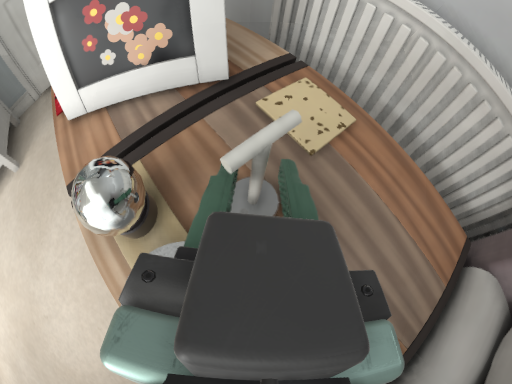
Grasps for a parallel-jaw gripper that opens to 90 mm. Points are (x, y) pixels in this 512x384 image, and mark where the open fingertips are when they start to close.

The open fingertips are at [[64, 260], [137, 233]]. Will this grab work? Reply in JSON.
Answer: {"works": false, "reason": "slips"}

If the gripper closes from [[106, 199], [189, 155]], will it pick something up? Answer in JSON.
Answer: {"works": false, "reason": "finger_hits_object"}

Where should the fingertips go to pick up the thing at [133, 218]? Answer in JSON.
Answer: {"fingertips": [[87, 244], [140, 155]]}

